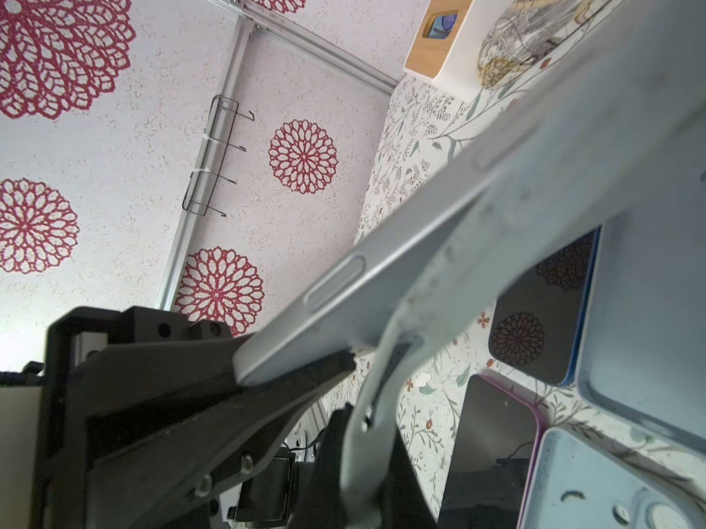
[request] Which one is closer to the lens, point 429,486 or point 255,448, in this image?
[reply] point 255,448
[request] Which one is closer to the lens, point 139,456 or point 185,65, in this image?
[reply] point 139,456
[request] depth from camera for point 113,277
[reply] 25.4 inches
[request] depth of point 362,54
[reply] 28.1 inches
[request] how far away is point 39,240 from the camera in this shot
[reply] 23.8 inches
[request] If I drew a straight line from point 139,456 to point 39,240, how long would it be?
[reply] 30.4 inches
